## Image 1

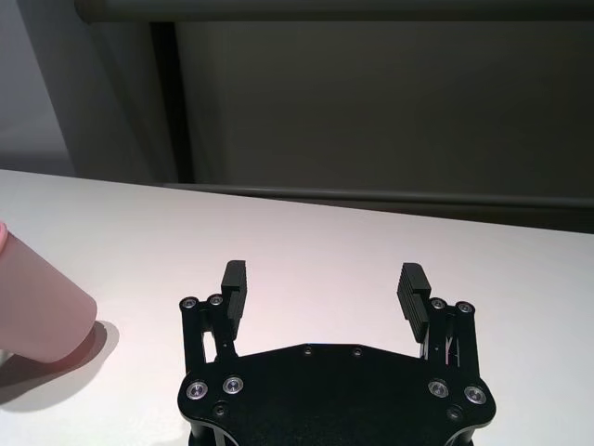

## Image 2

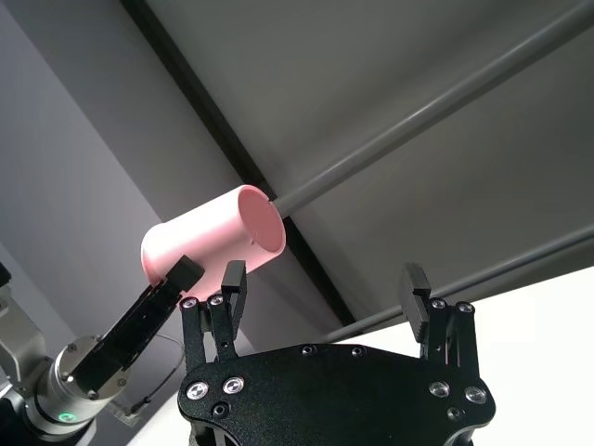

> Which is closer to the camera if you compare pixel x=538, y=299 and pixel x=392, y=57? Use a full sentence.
Between pixel x=538, y=299 and pixel x=392, y=57, the one closer to the camera is pixel x=538, y=299.
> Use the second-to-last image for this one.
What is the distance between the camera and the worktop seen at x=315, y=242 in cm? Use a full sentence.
The depth of the worktop seen at x=315, y=242 is 39.8 centimeters.
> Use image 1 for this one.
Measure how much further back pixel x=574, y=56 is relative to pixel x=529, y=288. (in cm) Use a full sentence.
The extra depth of pixel x=574, y=56 over pixel x=529, y=288 is 41.9 centimeters.
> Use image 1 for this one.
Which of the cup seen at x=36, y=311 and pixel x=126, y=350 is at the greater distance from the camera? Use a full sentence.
Between pixel x=126, y=350 and the cup seen at x=36, y=311, the one that lies farther from the camera is pixel x=126, y=350.
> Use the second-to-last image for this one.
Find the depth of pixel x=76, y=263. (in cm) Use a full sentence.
Seen from the camera, pixel x=76, y=263 lies at a depth of 36.5 centimeters.
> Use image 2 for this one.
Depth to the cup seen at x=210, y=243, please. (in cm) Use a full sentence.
Relative to the camera, the cup seen at x=210, y=243 sits at a depth of 23.7 centimeters.
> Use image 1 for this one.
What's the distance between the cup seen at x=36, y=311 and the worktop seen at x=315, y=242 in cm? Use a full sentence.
The segment joining the cup seen at x=36, y=311 and the worktop seen at x=315, y=242 has a length of 25.5 centimeters.
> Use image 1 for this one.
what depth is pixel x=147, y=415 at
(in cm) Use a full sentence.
Pixel x=147, y=415 appears at a camera distance of 22.8 centimeters.
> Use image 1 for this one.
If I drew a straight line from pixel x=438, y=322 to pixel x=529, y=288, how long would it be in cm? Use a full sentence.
Pixel x=438, y=322 and pixel x=529, y=288 sit about 24.8 centimeters from each other.
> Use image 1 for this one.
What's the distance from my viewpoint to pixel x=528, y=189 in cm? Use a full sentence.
The camera depth at pixel x=528, y=189 is 91.1 centimeters.
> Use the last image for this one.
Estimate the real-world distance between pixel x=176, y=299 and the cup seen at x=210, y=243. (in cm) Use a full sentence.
The direct distance between pixel x=176, y=299 and the cup seen at x=210, y=243 works out to 4.9 centimeters.
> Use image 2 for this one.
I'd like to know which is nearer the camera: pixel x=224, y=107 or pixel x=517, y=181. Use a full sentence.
Comparing how far pixel x=224, y=107 and pixel x=517, y=181 are from the camera, the nearer is pixel x=517, y=181.
